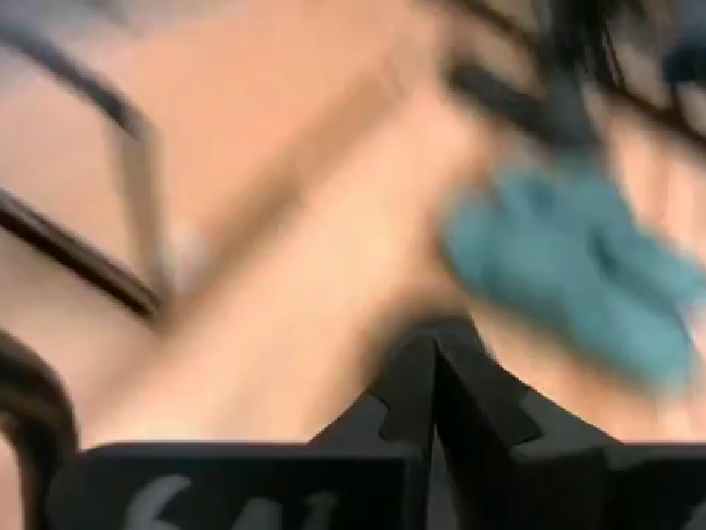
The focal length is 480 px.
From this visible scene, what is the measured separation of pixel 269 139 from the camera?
38.9 centimetres

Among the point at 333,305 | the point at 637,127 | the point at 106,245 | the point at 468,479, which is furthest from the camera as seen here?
the point at 637,127

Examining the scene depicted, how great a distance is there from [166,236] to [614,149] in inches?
22.33

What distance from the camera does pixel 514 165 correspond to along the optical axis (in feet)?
1.730

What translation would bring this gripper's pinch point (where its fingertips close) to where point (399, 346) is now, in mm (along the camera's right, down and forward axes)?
(17, 44, 261)

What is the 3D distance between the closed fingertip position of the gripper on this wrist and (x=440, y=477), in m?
0.250

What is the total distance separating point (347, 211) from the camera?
1.407ft

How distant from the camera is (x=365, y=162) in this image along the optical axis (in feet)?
1.535

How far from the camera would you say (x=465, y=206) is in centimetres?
43.7

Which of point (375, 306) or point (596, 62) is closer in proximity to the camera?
point (375, 306)

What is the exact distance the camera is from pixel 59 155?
13.09 inches

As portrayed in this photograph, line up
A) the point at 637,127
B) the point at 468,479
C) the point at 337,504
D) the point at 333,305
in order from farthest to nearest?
the point at 637,127, the point at 333,305, the point at 468,479, the point at 337,504

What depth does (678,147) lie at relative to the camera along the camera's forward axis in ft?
2.171

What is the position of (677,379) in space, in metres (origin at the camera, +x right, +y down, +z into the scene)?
(0.287, 0.101, 0.395)

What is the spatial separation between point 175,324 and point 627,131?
63.7cm

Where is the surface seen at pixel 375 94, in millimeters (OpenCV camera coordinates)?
(26, -189, 530)

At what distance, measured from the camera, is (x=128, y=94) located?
375 millimetres

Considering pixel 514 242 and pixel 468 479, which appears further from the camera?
pixel 514 242

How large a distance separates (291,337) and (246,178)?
12.3 cm

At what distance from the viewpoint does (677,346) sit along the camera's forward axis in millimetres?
405

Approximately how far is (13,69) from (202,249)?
0.183 m

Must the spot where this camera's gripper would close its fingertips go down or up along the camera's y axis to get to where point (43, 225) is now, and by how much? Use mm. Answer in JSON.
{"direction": "up", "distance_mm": 44}

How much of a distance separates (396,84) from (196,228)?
1.075 feet

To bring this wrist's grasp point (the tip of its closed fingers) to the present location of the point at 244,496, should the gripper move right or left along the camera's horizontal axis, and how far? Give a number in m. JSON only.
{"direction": "left", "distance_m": 0.027}

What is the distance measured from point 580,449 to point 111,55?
44.3 centimetres

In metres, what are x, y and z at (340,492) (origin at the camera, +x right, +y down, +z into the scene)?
(-0.001, 0.017, 0.035)

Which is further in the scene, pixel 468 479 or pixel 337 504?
pixel 468 479
